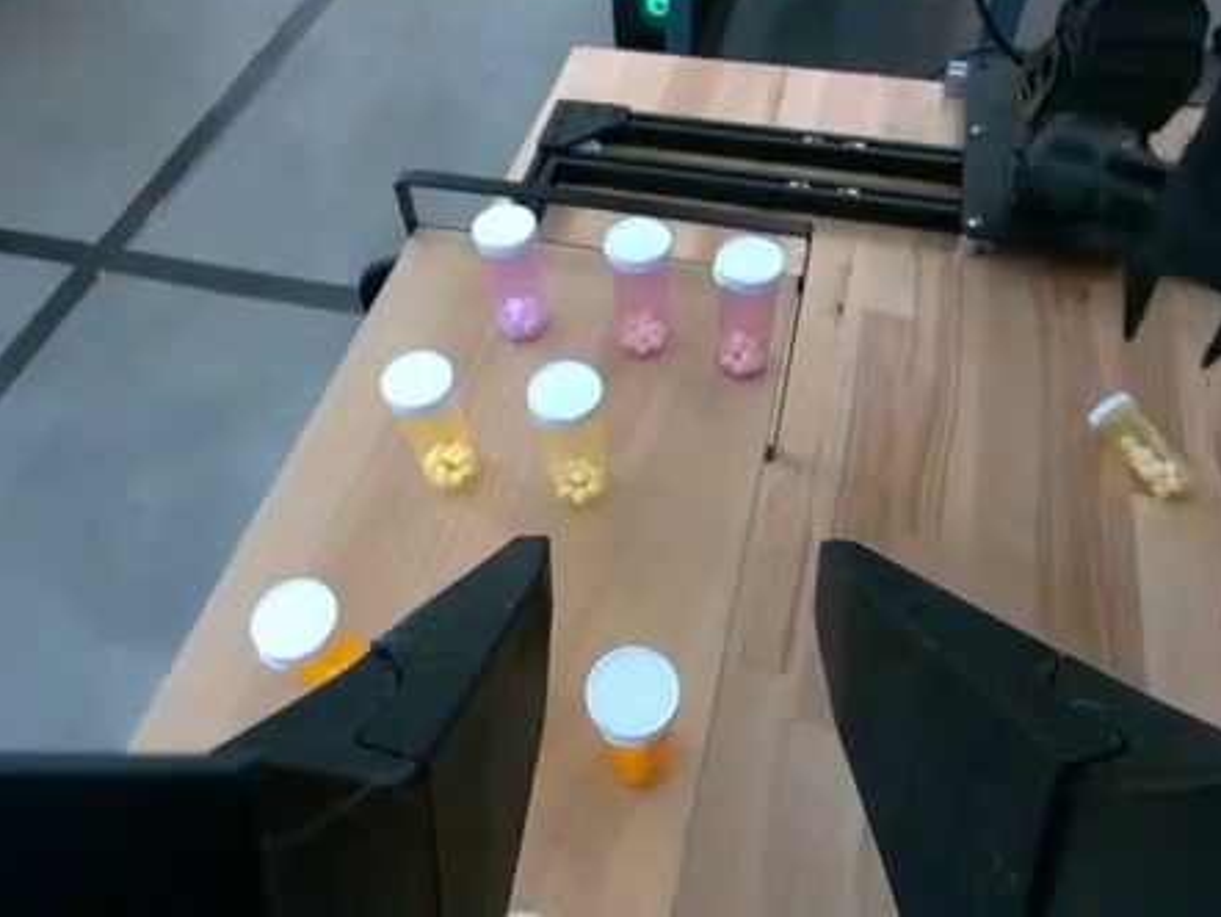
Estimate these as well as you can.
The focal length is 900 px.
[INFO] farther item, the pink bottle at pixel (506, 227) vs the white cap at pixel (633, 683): the pink bottle
